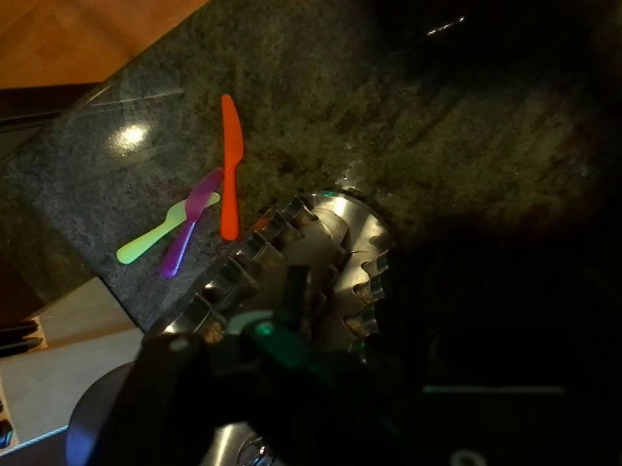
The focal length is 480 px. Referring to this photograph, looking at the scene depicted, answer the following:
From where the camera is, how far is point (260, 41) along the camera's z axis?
508mm

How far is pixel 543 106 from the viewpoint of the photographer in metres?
0.465

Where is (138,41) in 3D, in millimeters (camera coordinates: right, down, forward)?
(-510, -570, 1460)

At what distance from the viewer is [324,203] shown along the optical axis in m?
0.527

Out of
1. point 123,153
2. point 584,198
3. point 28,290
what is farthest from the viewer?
point 28,290

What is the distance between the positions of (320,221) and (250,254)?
0.510 ft

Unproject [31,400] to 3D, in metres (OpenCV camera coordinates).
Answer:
(-0.283, 0.171, 0.506)

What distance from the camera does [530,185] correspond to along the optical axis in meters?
0.494

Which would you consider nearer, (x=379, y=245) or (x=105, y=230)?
(x=379, y=245)

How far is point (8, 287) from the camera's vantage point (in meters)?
0.669

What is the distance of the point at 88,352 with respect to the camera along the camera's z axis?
23.10 inches

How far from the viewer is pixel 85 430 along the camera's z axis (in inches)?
10.78

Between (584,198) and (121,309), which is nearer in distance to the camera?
(584,198)

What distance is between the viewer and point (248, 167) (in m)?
0.560

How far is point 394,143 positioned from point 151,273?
1.178 ft

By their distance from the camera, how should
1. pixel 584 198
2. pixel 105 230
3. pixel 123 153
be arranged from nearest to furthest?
pixel 584 198
pixel 123 153
pixel 105 230

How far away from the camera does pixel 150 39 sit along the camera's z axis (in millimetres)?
1451

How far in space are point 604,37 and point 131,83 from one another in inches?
19.59

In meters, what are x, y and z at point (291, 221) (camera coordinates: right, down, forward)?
(-0.018, -0.011, 0.451)

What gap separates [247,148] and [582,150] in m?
0.361

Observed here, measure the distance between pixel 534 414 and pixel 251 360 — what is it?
2.42 inches

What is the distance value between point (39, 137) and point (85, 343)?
0.257 m
